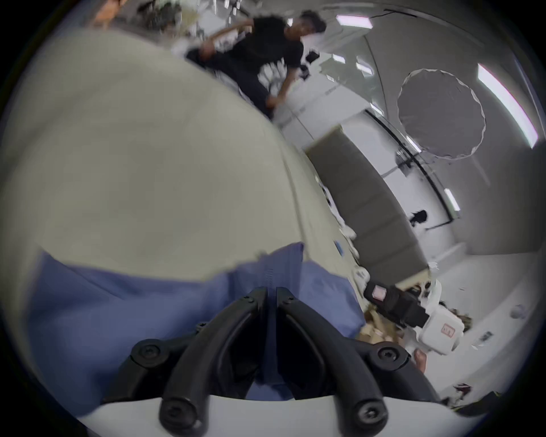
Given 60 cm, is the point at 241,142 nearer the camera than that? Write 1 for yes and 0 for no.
1
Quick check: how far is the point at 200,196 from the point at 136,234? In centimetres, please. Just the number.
9
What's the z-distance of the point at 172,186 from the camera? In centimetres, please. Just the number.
15
